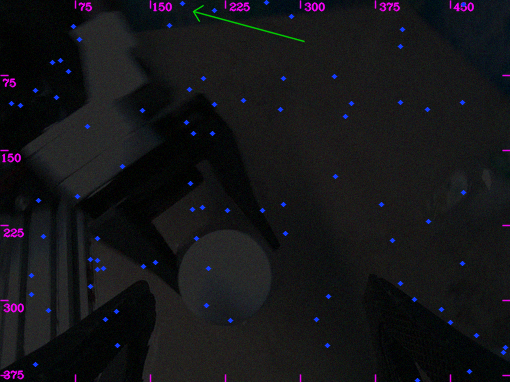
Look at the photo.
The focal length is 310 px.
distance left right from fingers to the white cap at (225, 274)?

1.4 cm left

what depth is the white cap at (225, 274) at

12.9 cm

